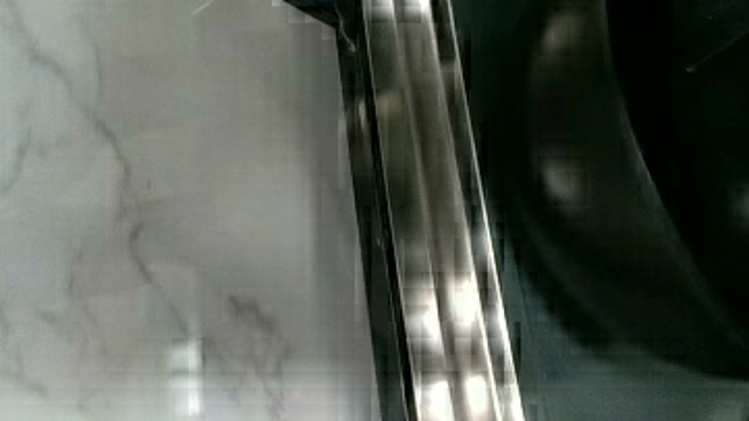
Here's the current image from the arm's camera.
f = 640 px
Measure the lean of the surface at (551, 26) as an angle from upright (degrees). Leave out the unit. 8
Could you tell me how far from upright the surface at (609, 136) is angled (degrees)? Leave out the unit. 0
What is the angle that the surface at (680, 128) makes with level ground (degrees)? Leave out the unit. 33
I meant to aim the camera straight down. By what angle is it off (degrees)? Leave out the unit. 35
